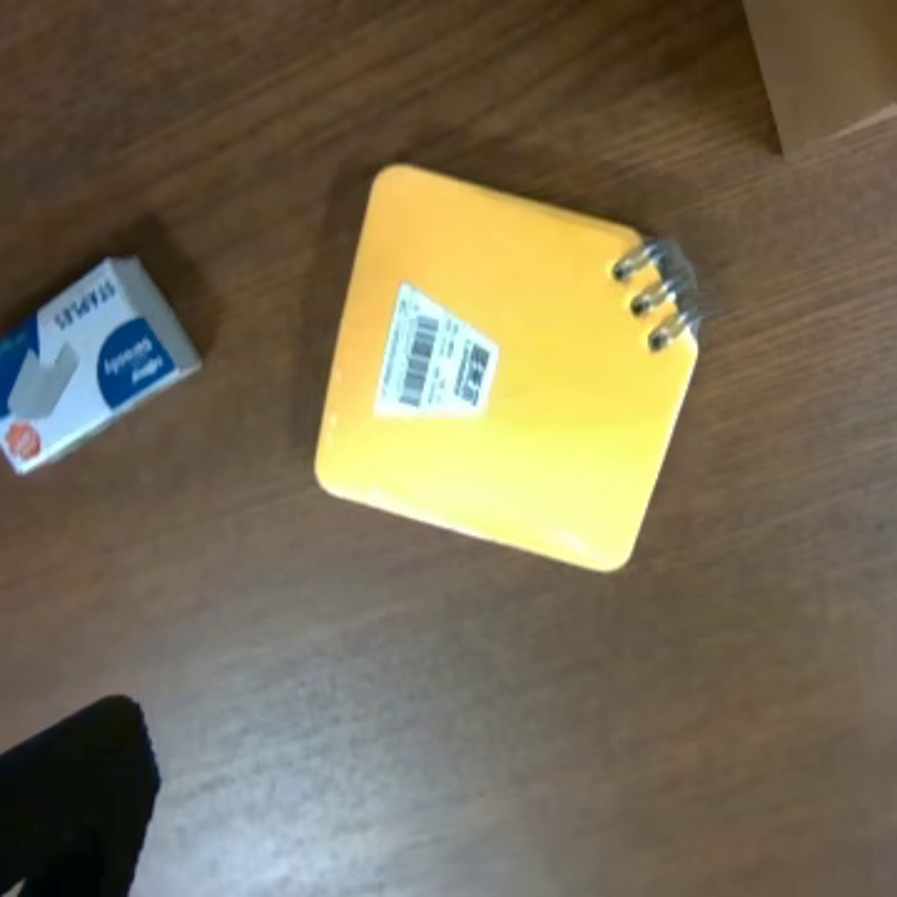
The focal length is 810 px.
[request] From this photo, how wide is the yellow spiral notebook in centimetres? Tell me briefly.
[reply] Looks like 7.9 cm.
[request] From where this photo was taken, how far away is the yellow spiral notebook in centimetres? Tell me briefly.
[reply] About 18.3 cm from the camera.
